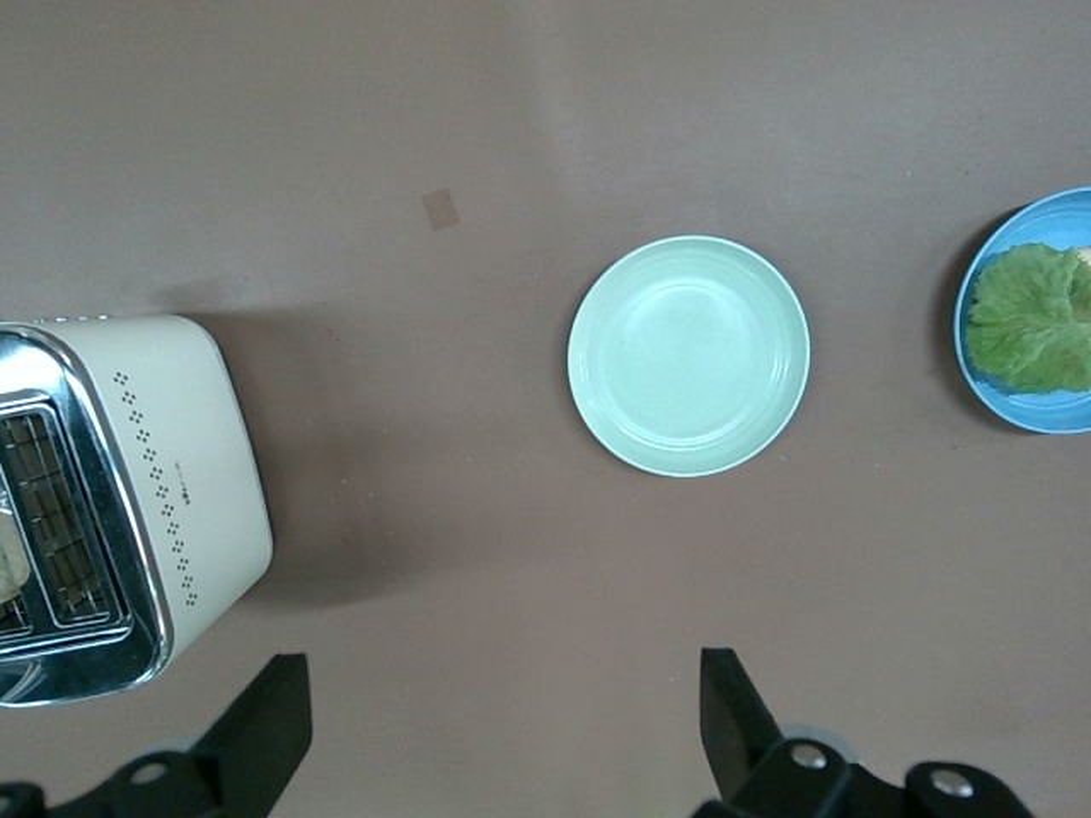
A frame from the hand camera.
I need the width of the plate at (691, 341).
19.9 cm
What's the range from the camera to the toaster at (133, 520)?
41.4 cm
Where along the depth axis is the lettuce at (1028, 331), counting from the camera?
51.8 cm
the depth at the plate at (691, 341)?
55.6 cm
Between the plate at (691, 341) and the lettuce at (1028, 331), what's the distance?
26.3 cm
